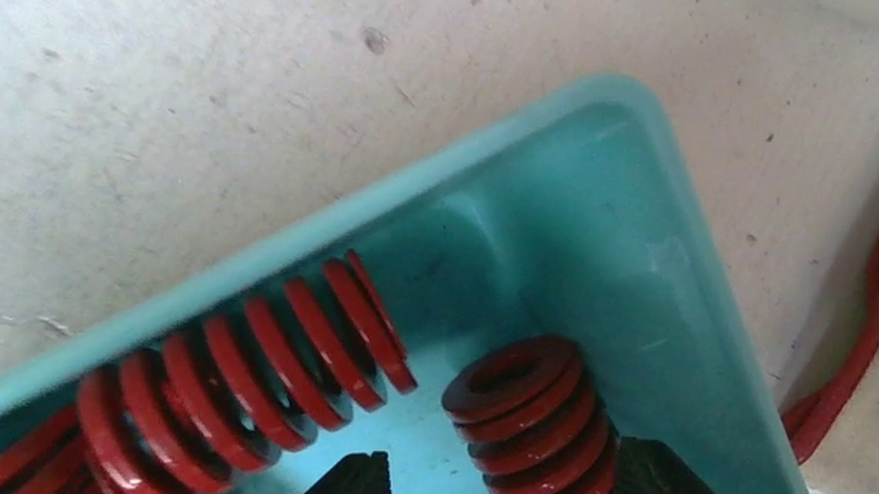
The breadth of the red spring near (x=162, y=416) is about 2.6cm.
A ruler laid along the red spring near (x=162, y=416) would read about 5.1cm.
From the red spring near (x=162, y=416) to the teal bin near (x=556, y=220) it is 7.3cm.
